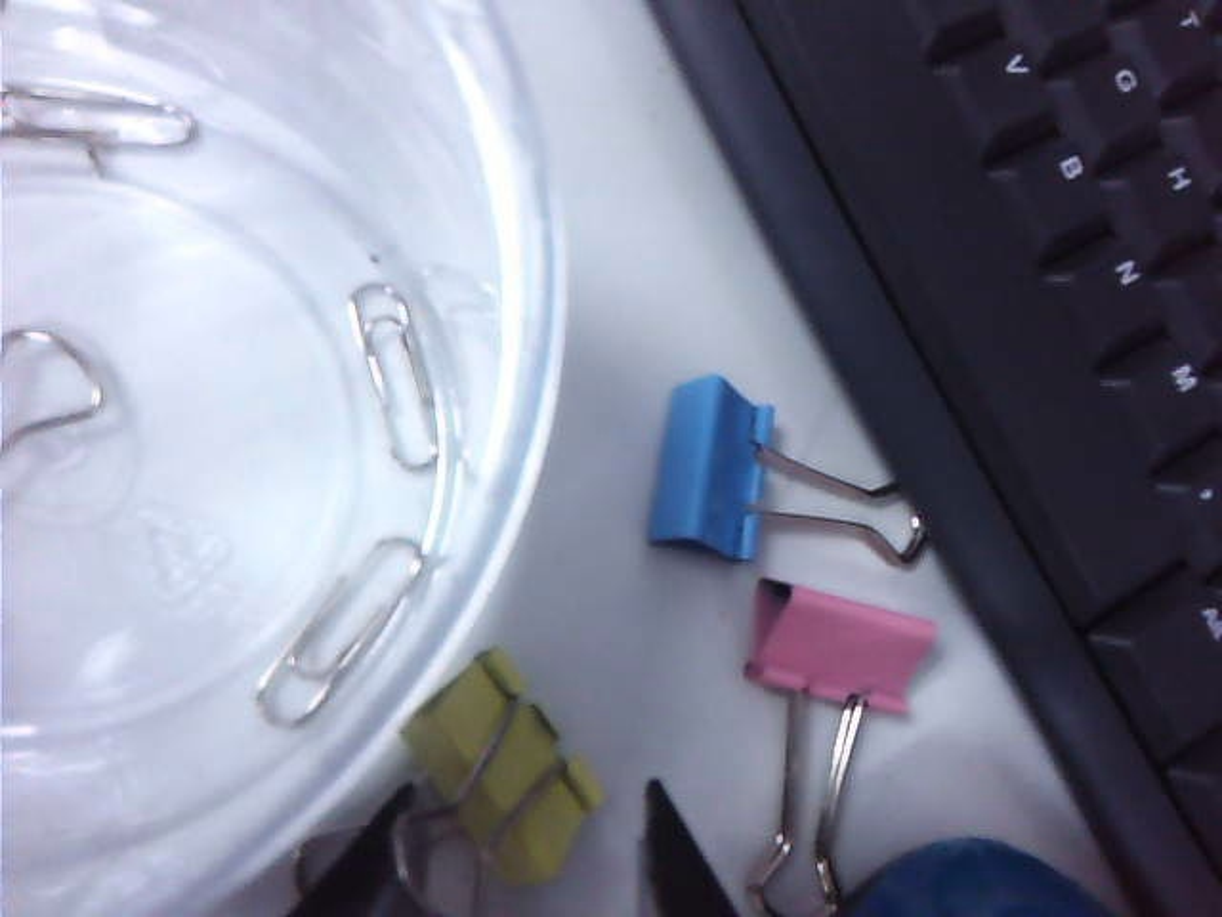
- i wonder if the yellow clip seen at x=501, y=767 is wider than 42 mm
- Nope.
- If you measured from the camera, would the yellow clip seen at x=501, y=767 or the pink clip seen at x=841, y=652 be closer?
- The yellow clip.
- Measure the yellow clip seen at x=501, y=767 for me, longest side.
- Approximately 27 mm.
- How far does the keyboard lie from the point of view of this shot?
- Looks like 138 mm.
